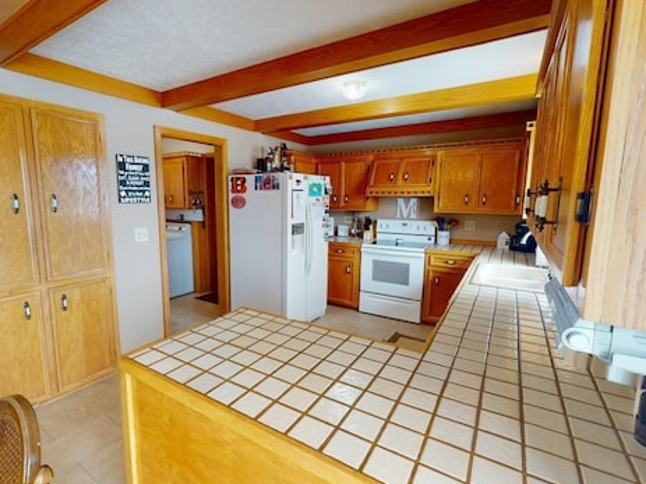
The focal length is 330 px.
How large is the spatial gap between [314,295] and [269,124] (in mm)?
2002

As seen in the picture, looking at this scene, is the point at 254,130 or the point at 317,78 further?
the point at 254,130

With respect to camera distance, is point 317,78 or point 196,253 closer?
point 317,78

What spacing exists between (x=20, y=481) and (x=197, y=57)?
7.18 feet

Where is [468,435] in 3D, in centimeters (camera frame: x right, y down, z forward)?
(33, 46, 82)

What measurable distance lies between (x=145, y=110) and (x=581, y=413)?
3.11 metres

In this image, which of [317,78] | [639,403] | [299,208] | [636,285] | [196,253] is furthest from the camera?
[196,253]

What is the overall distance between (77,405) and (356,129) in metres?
3.98

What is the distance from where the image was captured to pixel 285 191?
3.21 m

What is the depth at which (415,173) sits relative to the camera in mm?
4048

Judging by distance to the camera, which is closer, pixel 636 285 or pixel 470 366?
pixel 636 285

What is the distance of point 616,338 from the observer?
22.4 inches

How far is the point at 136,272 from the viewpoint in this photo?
104 inches

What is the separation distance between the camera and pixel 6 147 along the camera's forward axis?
1.80 meters

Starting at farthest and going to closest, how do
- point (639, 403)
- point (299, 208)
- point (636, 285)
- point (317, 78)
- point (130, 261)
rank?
point (299, 208)
point (130, 261)
point (317, 78)
point (639, 403)
point (636, 285)

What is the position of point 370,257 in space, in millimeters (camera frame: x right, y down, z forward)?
(533, 181, 4018)

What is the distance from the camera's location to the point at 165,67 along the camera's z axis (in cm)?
214

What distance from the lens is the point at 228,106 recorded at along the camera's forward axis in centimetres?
316

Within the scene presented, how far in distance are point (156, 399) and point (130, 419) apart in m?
0.20

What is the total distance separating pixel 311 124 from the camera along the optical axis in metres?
3.46

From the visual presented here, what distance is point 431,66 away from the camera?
7.67 ft

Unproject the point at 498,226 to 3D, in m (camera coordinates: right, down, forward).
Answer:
(1.99, -0.18, 4.05)

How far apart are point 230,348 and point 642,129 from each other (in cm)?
119
